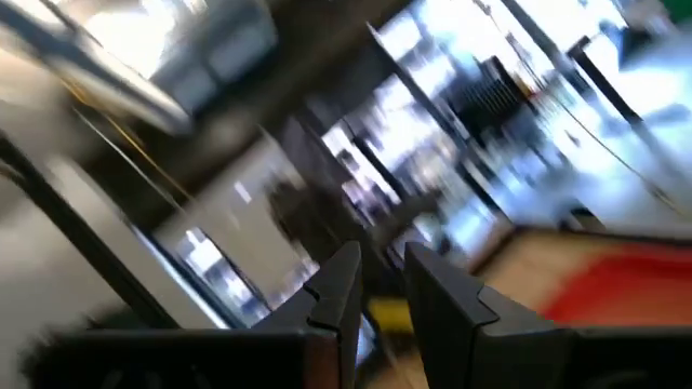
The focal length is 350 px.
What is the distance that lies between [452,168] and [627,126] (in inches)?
57.66

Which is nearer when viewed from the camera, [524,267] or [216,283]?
[524,267]

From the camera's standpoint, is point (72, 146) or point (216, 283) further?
point (216, 283)

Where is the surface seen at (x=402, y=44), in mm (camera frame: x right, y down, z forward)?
(449, -1349, 3143)

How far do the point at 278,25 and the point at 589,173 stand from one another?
2.842 meters

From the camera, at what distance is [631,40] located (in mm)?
3287

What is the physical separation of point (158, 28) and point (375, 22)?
1.846m

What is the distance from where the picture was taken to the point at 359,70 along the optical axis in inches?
122.80

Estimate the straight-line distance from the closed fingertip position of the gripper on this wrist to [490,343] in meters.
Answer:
0.055

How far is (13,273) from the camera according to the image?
2.356m

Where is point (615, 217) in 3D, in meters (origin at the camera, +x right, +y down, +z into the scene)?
(1.560, 0.134, 2.064)

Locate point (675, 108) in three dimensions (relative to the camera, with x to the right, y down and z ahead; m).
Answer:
(2.359, -0.634, 2.548)

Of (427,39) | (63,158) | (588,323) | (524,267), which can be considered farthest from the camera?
(427,39)

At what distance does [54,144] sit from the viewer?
7.872ft

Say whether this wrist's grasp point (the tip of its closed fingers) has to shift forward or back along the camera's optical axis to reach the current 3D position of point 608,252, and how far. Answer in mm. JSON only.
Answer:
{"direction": "forward", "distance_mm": 413}

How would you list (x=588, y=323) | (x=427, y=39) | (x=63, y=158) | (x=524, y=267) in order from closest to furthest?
(x=588, y=323) < (x=524, y=267) < (x=63, y=158) < (x=427, y=39)

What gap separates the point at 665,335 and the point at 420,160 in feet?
10.480

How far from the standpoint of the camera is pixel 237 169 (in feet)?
9.977

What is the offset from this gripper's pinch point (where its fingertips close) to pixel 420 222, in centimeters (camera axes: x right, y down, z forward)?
(22.4, 7.5, 111.6)

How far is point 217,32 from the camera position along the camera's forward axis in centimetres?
223.4

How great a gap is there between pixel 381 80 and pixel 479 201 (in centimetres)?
139.4

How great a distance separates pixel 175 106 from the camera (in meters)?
1.933

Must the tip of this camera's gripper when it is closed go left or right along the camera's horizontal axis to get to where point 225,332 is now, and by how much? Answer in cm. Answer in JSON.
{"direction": "left", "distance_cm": 2.3}

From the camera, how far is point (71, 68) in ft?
4.177

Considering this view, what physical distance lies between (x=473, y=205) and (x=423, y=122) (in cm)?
87.1

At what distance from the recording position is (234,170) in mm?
3039

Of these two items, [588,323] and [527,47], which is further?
[527,47]
